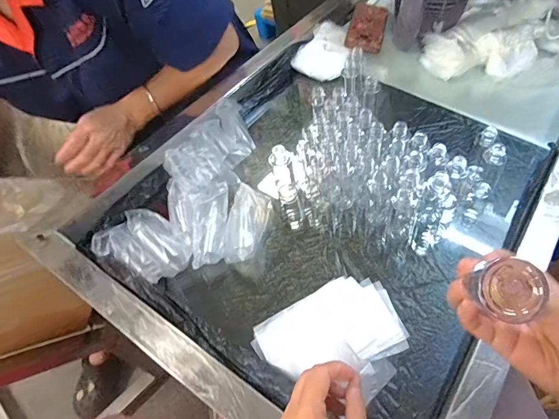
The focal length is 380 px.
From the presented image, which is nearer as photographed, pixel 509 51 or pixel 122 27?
pixel 122 27

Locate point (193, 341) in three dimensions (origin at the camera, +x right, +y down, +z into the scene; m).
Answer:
(-0.091, 0.146, 0.444)

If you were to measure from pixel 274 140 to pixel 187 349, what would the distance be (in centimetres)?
37.9

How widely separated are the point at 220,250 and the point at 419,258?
26.9cm

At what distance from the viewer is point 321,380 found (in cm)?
33.6

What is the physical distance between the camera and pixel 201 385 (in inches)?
16.06

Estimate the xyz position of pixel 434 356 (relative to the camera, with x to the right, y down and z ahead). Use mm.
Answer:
(181, 171, 422)

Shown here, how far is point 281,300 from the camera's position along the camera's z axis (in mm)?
514

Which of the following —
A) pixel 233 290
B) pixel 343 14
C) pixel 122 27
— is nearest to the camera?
pixel 233 290

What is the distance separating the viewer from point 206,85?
70.1 centimetres

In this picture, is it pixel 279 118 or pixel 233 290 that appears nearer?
pixel 233 290

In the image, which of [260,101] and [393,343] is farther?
[260,101]

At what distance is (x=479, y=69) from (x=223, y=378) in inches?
27.28

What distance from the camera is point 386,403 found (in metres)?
0.408

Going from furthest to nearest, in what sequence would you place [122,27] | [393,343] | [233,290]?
[122,27], [233,290], [393,343]

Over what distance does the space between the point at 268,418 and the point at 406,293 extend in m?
0.220

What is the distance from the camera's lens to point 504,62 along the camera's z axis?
0.658 m

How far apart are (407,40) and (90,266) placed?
0.677 metres

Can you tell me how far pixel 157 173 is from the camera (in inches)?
25.05

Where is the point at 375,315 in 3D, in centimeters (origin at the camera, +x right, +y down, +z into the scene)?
(12.0, 13.0, 45.6)

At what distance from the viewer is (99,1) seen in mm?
556

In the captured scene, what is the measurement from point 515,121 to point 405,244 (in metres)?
0.356

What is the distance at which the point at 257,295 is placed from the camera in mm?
521
